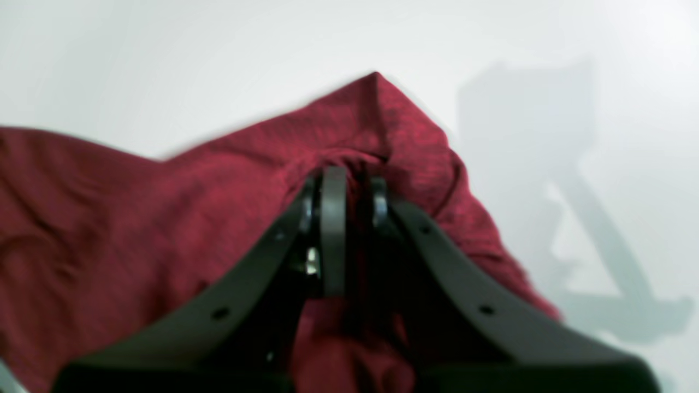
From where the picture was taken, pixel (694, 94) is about 109 millimetres away.
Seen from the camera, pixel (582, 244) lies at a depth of 119 millimetres.
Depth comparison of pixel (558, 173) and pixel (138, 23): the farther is pixel (138, 23).
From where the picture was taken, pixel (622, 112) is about 114 millimetres away.
